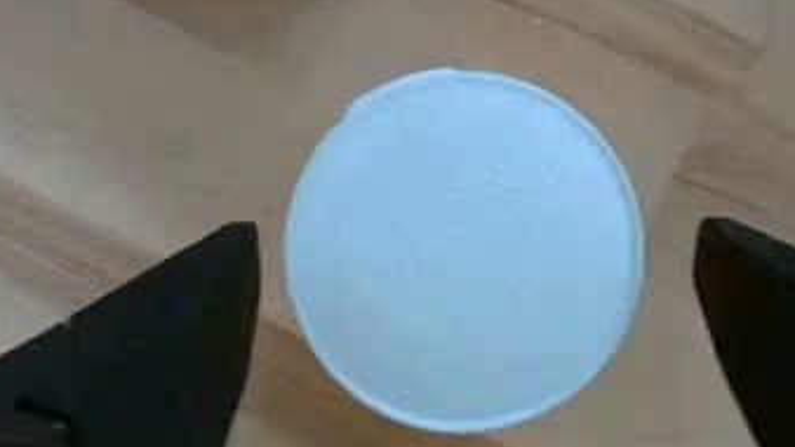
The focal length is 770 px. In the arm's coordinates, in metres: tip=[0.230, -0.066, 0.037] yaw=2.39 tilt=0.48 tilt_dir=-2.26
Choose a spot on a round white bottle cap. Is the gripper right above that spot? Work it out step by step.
Round white bottle cap: pixel (464, 278)
Where the gripper would land: (498, 260)
Gap right in the picture ~ -0.005 m
Gap up in the picture ~ -0.002 m
Picture right, in the arm's axes = (cos(yaw), sin(yaw)) = (cos(2.39), sin(2.39)) = (-0.731, 0.683)
Picture up, in the arm's axes = (-sin(yaw), cos(yaw)) = (-0.683, -0.731)
Move = gap right * picture right + gap up * picture up = -0.005 * (-0.731, 0.683) + (-0.002) * (-0.683, -0.731) = (0.005, -0.002) m
New position = tip + move = (0.230, -0.066) + (0.005, -0.002) = (0.235, -0.068) m
Distance to move = sqrt(0.005**2 + (-0.002)**2) = 0.005 m
Lined up (within 0.02 m)? 0.005 < 0.02, so yes
